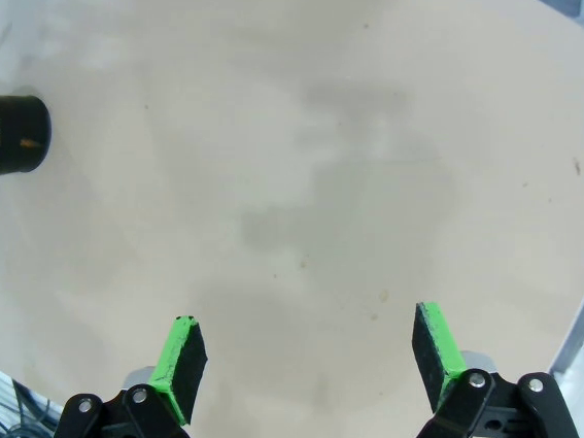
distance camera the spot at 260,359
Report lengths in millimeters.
The depth is 341 mm.

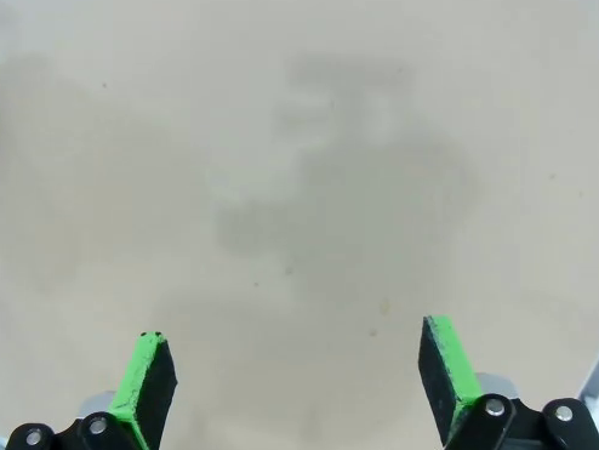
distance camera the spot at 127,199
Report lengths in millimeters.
The depth is 311 mm.

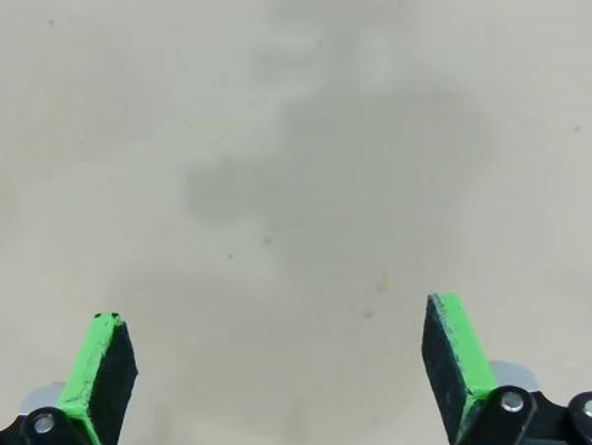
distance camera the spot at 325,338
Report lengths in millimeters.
The depth is 341 mm.

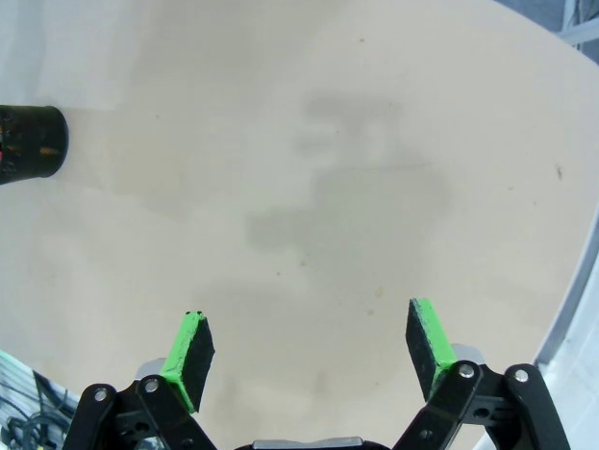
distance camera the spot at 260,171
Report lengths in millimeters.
The depth is 306 mm.

